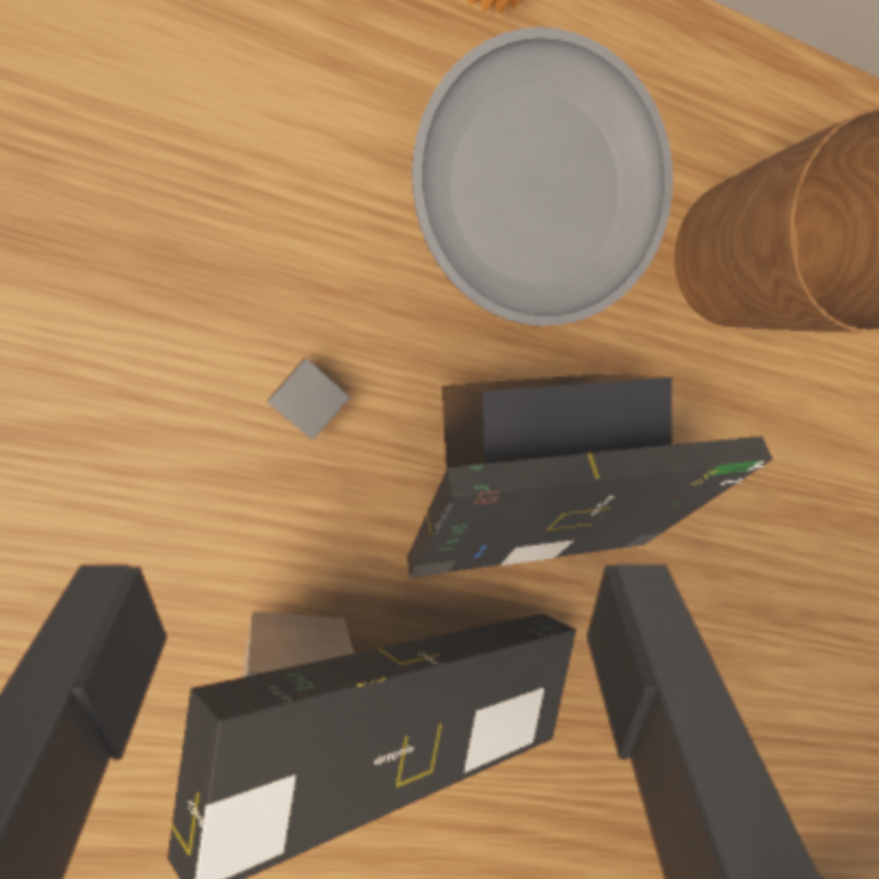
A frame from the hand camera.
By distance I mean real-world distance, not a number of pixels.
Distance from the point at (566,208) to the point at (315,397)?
174 millimetres
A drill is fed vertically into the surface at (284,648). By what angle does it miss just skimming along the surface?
0°
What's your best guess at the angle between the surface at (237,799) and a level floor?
29°
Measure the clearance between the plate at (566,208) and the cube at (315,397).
79 millimetres
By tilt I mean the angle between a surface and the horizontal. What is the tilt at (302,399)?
0°
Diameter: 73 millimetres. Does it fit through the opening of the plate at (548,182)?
Yes
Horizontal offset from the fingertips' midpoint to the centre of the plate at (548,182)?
185 millimetres
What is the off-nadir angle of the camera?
17°
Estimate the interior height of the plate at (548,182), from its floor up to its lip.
15 millimetres
